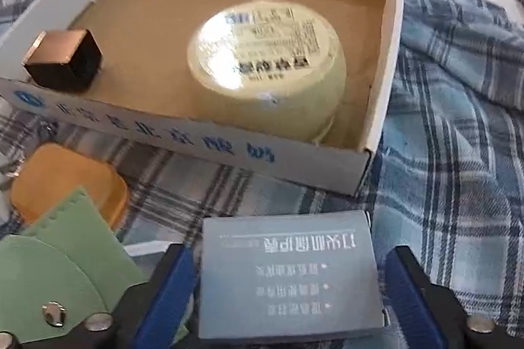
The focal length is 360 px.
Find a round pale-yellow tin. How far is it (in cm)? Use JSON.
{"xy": [266, 70], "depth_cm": 13.9}
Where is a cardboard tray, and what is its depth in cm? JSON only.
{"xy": [181, 131], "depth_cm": 14.9}
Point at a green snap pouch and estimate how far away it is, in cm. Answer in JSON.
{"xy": [45, 283], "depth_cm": 10.7}
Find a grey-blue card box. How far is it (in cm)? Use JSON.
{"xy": [287, 275], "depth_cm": 12.0}
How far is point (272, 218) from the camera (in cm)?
13.4
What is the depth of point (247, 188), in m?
0.164
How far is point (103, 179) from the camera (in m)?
0.145
